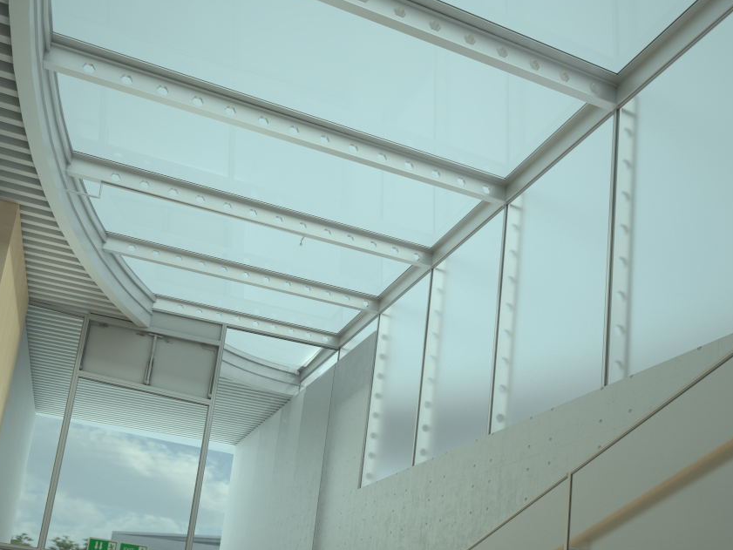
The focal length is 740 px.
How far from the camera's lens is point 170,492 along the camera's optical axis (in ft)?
34.9

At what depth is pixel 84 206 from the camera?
9.29 metres

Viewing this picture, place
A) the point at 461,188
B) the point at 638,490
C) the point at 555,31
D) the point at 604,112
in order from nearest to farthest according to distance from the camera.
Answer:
the point at 638,490 < the point at 555,31 < the point at 604,112 < the point at 461,188

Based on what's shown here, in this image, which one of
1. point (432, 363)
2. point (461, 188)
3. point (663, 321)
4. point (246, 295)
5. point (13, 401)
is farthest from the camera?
point (246, 295)

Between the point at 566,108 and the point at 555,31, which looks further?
the point at 566,108

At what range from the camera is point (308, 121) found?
773 cm

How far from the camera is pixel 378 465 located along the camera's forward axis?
959 cm

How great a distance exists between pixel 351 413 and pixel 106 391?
3.62 m

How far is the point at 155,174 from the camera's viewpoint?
8.75 metres

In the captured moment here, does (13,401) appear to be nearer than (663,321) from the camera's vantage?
No

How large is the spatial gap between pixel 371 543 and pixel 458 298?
322 centimetres

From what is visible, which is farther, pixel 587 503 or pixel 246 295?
pixel 246 295

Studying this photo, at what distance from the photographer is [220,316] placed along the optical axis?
40.7 feet

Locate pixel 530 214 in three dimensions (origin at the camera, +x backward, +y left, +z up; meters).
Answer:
(-7.80, -1.63, 0.56)

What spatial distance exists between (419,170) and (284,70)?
5.54 feet

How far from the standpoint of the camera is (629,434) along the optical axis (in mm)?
2976

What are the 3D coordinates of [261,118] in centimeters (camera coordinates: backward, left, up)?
(-778, 100, 141)

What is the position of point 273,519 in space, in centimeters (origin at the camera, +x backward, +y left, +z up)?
(-1104, 147, -371)

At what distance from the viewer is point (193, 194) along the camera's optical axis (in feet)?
29.2

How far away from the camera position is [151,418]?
11.0 metres

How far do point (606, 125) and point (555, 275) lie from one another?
129cm

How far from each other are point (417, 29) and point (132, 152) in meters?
3.58

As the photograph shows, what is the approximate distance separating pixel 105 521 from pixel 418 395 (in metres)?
4.95
